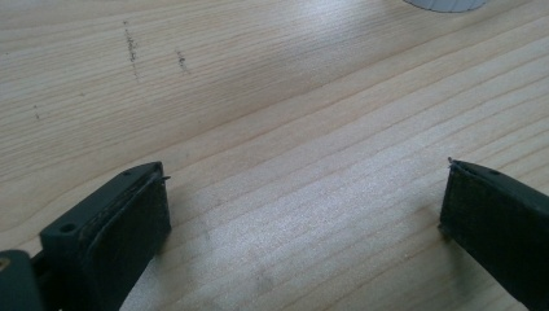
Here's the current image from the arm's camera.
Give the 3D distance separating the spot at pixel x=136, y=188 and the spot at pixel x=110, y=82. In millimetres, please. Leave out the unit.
79
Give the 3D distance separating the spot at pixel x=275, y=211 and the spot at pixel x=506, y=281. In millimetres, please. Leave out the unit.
65
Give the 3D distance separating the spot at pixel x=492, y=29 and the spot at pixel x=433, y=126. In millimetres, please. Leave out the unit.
70
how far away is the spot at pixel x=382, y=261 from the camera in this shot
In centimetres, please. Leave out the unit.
9.1
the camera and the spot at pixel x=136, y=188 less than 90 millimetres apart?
yes
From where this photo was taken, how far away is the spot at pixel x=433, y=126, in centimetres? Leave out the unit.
11.3
